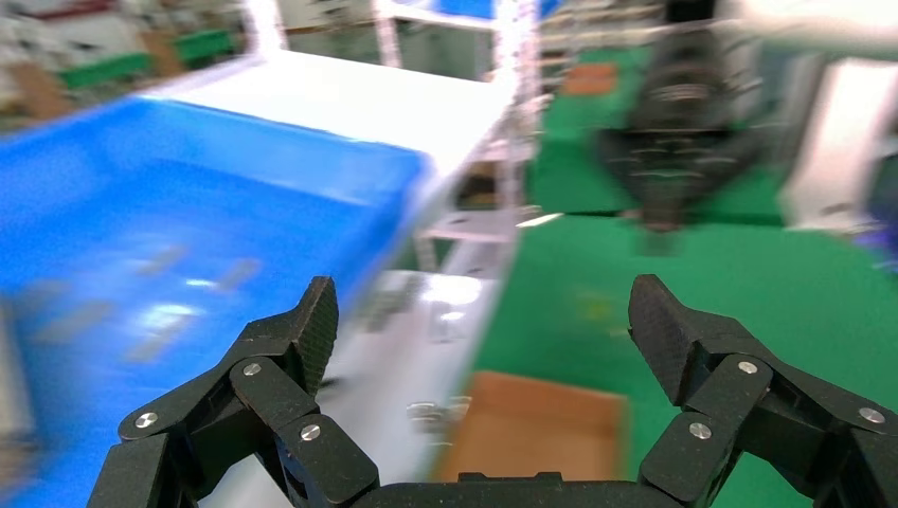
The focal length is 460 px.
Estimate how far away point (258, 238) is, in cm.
42.5
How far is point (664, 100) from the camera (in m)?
0.296
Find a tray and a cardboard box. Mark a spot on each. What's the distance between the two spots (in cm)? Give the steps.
Tray: pixel (159, 213), depth ≈ 44.9 cm
Cardboard box: pixel (540, 430), depth ≈ 55.9 cm
Offset in the image plane ≈ 46.9 cm
Depth offset = 55.9 − 44.9 = 11.0 cm
Straight-line distance = √(offset in the image plane² + depth offset²) = √(46.9² + 11.0²) = 48.2 cm
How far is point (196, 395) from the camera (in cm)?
10.0
